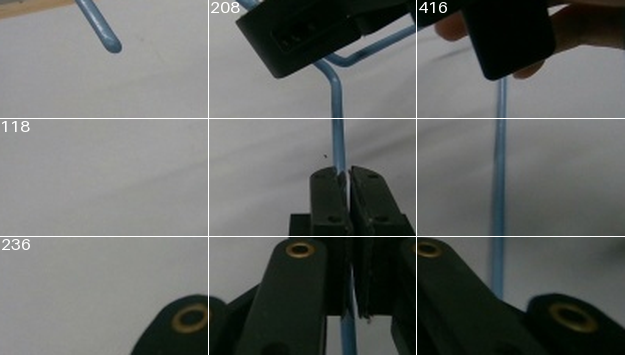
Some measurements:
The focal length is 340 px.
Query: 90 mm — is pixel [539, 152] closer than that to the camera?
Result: no
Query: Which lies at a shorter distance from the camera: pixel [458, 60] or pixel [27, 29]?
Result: pixel [458, 60]
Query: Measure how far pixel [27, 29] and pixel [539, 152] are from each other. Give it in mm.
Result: 402
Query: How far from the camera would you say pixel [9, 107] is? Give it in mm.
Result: 224
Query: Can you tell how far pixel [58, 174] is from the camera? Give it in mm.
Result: 186
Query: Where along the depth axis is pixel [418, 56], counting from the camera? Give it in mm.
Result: 239
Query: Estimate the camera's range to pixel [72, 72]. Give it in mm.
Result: 246
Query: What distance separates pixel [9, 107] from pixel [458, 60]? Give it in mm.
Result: 306
